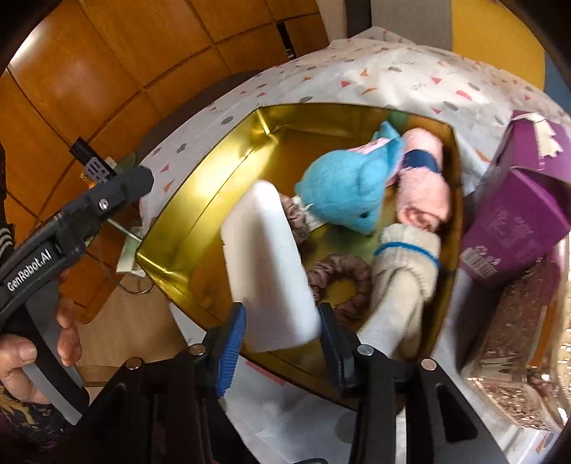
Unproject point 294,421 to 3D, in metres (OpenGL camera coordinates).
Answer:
(0.011, -0.137, -0.135)

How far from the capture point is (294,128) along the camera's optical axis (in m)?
0.297

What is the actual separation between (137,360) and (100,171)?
679 millimetres

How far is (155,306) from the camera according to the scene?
0.923 m

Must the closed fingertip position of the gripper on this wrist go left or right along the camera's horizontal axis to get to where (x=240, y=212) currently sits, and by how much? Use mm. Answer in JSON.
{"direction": "left", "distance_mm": 26}

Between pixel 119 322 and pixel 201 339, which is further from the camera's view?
pixel 119 322

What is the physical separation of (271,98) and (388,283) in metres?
0.445

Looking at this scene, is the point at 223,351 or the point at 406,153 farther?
the point at 406,153

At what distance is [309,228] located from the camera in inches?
7.56

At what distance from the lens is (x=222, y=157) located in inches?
10.75

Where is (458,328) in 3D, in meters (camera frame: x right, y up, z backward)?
(0.146, -0.065, -0.127)

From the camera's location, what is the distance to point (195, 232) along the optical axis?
0.264 meters

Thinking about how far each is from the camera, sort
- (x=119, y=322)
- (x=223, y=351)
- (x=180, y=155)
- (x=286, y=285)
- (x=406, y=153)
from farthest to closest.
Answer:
(x=119, y=322) > (x=180, y=155) > (x=406, y=153) > (x=286, y=285) > (x=223, y=351)

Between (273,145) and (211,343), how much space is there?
29.5 cm

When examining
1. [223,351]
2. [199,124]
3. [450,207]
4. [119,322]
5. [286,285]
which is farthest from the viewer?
[119,322]

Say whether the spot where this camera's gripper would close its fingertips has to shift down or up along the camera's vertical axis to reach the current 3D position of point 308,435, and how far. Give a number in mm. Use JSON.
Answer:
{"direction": "down", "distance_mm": 111}

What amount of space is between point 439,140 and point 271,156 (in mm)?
223

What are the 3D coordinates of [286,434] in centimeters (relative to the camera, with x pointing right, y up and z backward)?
(0.4, -15.0, -13.1)

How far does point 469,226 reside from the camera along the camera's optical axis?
11.8 centimetres

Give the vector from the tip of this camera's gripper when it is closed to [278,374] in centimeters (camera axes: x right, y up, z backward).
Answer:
(-0.2, -3.6, 1.8)

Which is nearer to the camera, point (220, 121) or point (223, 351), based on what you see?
point (223, 351)

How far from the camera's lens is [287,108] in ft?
0.888

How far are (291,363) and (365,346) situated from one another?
10.0 centimetres

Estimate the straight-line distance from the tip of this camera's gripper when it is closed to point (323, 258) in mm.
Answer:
78

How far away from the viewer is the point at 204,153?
14.46 inches

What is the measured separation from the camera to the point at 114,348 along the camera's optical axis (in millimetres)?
904

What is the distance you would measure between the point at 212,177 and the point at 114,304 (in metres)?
1.292
